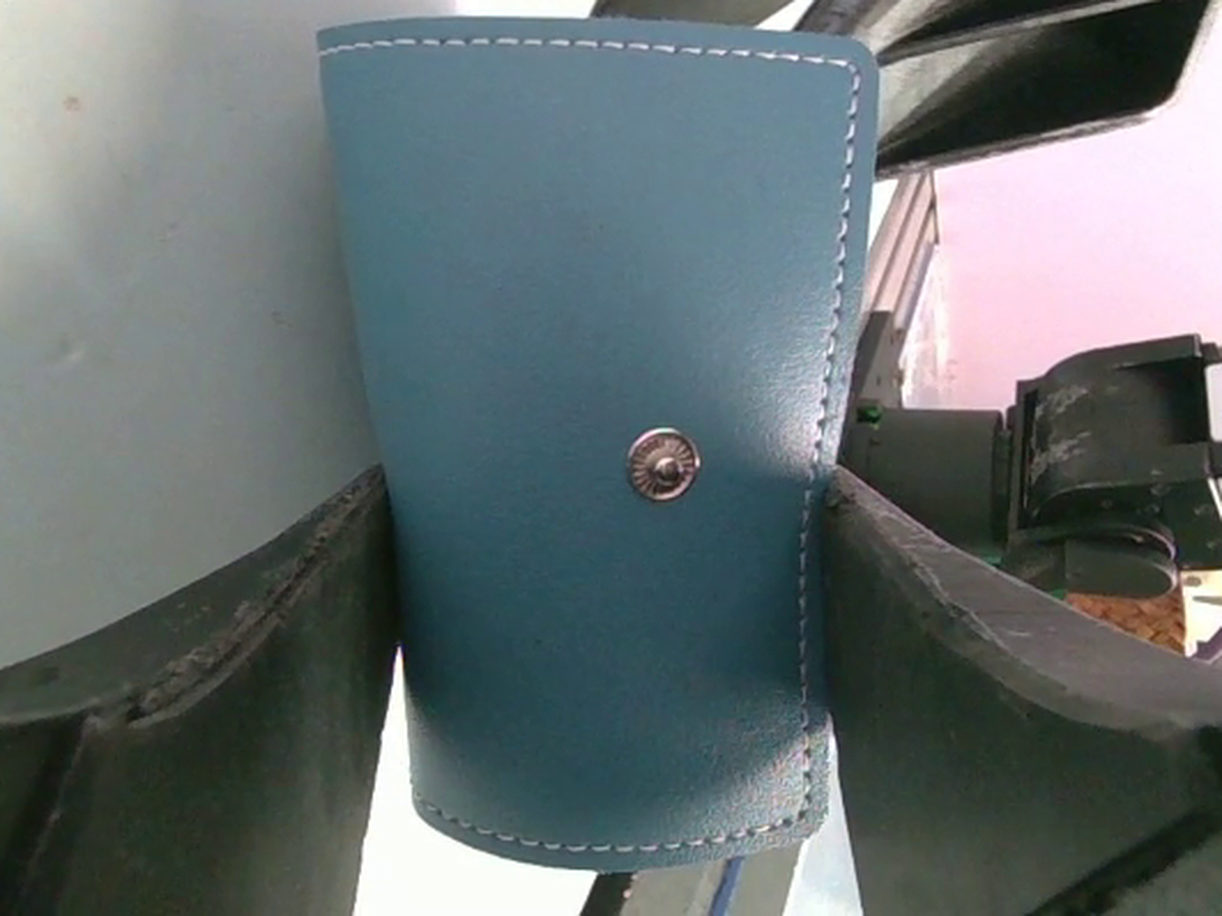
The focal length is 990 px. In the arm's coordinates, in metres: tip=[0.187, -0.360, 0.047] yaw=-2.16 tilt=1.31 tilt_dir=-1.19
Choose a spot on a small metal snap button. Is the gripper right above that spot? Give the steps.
Small metal snap button: at (663, 456)
Where the gripper would land: (391, 478)
Error right in the picture ≈ -0.027 m (as if seen from straight overhead; perspective puts the point's pixel right of the landing spot)
Error up in the picture ≈ 0.006 m
Picture right, in the arm's axes = (cos(yaw), sin(yaw)) = (cos(-2.16), sin(-2.16)) = (-0.556, -0.831)
Picture up, in the arm's axes = (-sin(yaw), cos(yaw)) = (0.831, -0.556)
Move = error right · picture right + error up · picture up = -0.027 · (-0.556, -0.831) + 0.006 · (0.831, -0.556) = (0.020, 0.019) m
Goal = tip + move = (0.187, -0.360) + (0.020, 0.019) = (0.207, -0.341) m
Distance to move = √(0.020² + 0.019²) = 0.028 m
Lined up (within 0.02 m)? 0.028 ≥ 0.02, so no
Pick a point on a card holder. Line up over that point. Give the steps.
Card holder: at (608, 173)
Where the gripper would land: (391, 478)
Error right in the picture ≈ -0.039 m (as if seen from straight overhead; perspective puts the point's pixel right of the landing spot)
Error up in the picture ≈ 0.037 m
Picture right, in the arm's axes = (cos(yaw), sin(yaw)) = (cos(-2.16), sin(-2.16)) = (-0.556, -0.831)
Picture up, in the arm's axes = (-sin(yaw), cos(yaw)) = (0.831, -0.556)
Move = error right · picture right + error up · picture up = -0.039 · (-0.556, -0.831) + 0.037 · (0.831, -0.556) = (0.052, 0.012) m
Goal = tip + move = (0.187, -0.360) + (0.052, 0.012) = (0.239, -0.348) m
Distance to move = √(0.052² + 0.012²) = 0.053 m
Already lined up (within 0.02 m)? 0.053 ≥ 0.02, so no
